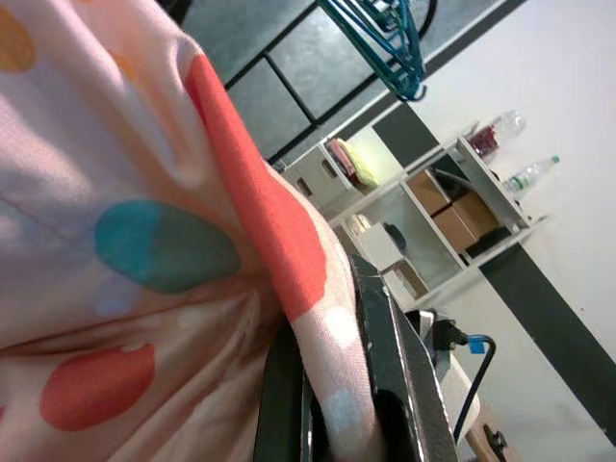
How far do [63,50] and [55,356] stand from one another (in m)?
0.067

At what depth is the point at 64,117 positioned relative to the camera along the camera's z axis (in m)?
0.073

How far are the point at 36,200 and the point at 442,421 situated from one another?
0.271 feet

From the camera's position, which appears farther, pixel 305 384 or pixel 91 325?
pixel 91 325

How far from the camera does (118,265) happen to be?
0.086 metres

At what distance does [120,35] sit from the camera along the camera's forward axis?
0.241 ft

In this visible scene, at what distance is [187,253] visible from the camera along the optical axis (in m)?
0.087

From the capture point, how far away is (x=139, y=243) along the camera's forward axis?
0.278 ft

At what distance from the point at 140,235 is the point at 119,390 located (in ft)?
0.118

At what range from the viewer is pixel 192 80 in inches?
2.93

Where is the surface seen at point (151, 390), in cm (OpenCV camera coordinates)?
(-3.7, 3.7, 8.9)

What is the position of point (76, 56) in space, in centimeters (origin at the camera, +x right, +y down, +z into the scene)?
(-4.2, -3.1, 7.0)

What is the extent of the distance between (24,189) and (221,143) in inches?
1.48

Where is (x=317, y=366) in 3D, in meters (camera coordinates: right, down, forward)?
(0.001, 0.022, 0.062)

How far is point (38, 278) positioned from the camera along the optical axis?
81mm

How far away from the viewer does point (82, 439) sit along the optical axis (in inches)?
3.36

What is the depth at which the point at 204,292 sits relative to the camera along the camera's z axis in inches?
3.69

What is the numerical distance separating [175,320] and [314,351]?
0.043 m
